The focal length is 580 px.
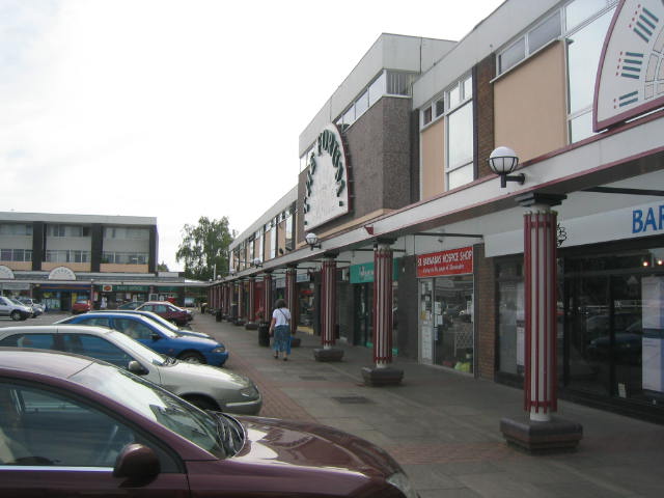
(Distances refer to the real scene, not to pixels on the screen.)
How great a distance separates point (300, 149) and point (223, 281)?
63.5 feet

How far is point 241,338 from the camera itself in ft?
82.0

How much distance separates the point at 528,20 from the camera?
1156 cm

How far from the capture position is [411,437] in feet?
24.9

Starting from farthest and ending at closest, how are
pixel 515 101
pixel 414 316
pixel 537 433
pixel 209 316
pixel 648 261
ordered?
pixel 209 316 > pixel 414 316 > pixel 515 101 > pixel 648 261 > pixel 537 433

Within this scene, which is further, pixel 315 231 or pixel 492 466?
pixel 315 231

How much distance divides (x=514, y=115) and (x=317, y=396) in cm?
691

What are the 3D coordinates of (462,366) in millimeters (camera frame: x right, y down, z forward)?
(3051, 2759, 13484)

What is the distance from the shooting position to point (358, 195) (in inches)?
774

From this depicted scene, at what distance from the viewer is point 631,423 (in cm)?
831

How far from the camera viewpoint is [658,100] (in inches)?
237

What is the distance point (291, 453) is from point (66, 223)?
78.2 meters

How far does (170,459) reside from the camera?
2859 mm

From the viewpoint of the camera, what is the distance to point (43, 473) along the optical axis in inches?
107

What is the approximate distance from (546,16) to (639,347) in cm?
650

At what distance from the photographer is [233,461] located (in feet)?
9.83

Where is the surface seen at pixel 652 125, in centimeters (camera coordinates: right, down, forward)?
(302, -117, 544)

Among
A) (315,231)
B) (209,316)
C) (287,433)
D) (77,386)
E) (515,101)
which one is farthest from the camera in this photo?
(209,316)

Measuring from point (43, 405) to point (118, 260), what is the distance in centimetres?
7764

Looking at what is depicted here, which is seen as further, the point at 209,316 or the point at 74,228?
the point at 74,228

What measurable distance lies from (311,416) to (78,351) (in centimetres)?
344

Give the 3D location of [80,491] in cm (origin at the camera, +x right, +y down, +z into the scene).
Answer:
(-116, 111, 265)

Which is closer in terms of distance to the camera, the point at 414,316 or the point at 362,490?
the point at 362,490
